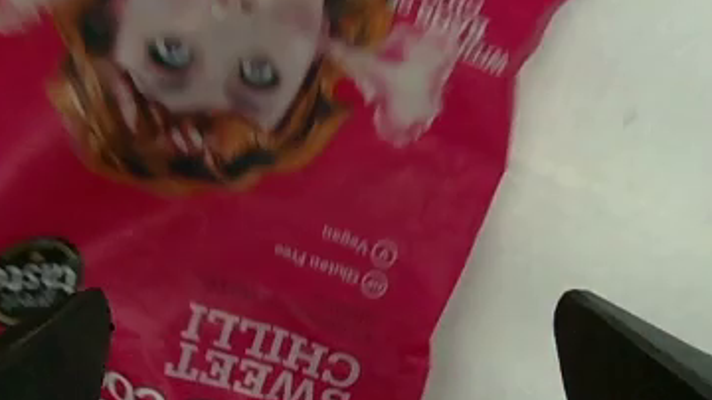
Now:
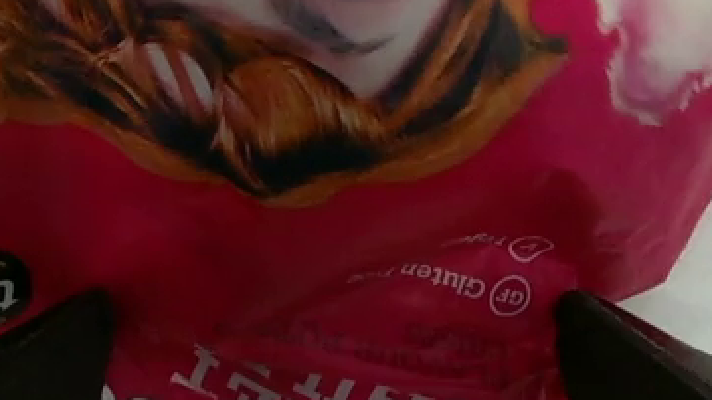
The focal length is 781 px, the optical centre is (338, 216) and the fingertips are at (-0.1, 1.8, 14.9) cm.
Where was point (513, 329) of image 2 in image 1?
[374, 304]
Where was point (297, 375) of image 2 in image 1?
[247, 339]
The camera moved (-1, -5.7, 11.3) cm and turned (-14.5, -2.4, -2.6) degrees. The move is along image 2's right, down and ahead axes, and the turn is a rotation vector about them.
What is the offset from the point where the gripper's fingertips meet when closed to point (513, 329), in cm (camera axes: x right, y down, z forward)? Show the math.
Match in image 1: (374, 304)
Lens distortion: small
Without the rotation = (374, 304) rotated by (14.5, 2.4, 2.6) degrees = (408, 108)
Shift in y = 108 − 329 = -221 px
Pixels from centre = 108 − 216 = -108 px
Depth = (focal length × move down − pixels from centre × move ahead) ÷ shift = (781 × (-5.7) − (-108) × 11.3) ÷ (-221) = (-4451.7 − (-1220.4)) ÷ (-221) = -3231.3 ÷ (-221) = 14.6 cm
Right of the camera = (x − centre x) × depth ÷ focal length = (513 − 338) × 14.6 ÷ 781 = 3.3 cm
Down from the camera = (y − centre y) × depth ÷ focal length = (329 − 216) × 14.6 ÷ 781 = 2.1 cm
From the fingertips = (right, down, depth) − fingertips = (3.3, 2.1, 14.6) − (-0.1, 1.8, 14.9) = (3.4, 0.3, -0.3) cm
If I closed now, would that point be between the fingertips? maybe
